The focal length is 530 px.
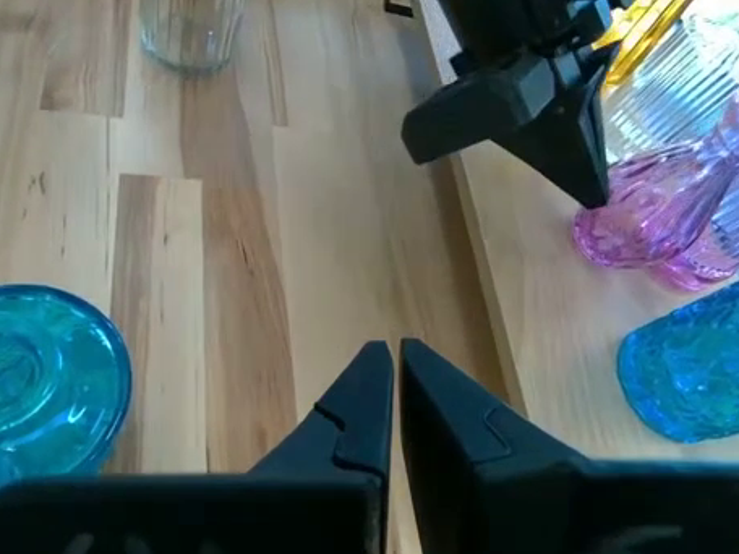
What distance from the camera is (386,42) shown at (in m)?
0.419

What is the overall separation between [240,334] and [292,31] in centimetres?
24.3

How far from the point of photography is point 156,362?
246mm

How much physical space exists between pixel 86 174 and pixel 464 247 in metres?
0.230

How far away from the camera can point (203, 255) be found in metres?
0.280

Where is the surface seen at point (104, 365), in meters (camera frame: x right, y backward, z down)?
(-0.085, -0.164, 0.028)

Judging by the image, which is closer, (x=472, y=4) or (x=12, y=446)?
(x=12, y=446)

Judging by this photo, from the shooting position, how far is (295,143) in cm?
33.9

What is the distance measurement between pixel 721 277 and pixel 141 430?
32.7 centimetres

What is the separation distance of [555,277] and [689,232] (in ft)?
0.236

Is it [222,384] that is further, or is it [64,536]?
[222,384]

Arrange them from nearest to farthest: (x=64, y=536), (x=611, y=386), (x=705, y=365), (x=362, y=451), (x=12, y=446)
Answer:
(x=64, y=536), (x=362, y=451), (x=12, y=446), (x=705, y=365), (x=611, y=386)

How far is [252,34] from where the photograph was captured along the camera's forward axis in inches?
14.55

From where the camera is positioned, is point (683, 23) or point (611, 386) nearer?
point (611, 386)

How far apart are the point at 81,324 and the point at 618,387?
256 millimetres

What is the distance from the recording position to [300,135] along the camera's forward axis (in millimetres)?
343

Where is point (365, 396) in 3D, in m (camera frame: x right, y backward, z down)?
(-0.001, -0.078, 0.017)

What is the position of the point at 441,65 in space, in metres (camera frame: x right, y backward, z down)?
(0.048, -0.355, -0.142)

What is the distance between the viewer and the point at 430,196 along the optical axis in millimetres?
359

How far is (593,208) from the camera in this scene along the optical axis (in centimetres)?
28.5

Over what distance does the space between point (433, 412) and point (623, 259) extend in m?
0.278

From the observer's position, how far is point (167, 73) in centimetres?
32.7

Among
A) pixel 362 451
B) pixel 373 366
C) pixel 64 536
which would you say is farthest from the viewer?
pixel 373 366
